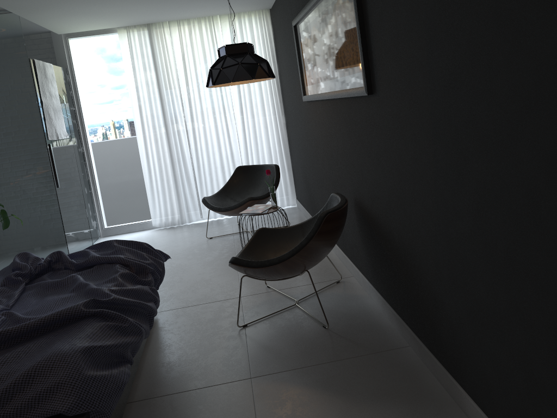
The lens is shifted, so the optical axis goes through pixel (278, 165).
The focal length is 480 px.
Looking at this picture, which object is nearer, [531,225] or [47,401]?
[531,225]

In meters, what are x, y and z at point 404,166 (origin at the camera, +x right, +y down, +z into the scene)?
(0.59, 0.00, 2.24)

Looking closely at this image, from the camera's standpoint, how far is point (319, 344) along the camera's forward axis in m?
2.69

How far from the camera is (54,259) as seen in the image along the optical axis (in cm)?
294

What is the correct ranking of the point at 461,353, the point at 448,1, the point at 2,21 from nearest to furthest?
the point at 448,1 < the point at 461,353 < the point at 2,21

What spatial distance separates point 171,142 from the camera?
5933mm

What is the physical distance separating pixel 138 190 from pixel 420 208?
182 inches

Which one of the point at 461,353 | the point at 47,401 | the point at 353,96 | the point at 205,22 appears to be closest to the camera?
the point at 47,401

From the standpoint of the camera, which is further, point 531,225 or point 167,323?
point 167,323

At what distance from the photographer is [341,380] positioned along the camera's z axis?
91.6 inches

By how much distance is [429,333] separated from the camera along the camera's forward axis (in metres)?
2.26

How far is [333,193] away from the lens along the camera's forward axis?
3.33 metres

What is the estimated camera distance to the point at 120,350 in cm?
207

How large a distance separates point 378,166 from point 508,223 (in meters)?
1.19

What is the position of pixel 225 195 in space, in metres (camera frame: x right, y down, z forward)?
(-0.60, 0.33, 5.44)

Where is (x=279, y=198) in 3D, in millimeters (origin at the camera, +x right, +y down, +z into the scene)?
(18, 417, 6209)

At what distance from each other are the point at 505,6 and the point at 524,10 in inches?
3.3

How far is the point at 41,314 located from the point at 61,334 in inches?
13.7

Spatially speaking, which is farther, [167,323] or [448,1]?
[167,323]

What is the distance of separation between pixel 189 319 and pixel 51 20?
3404 mm

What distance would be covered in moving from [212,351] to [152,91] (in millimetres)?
3838

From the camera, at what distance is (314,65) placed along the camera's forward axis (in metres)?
3.85

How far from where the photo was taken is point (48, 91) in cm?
494
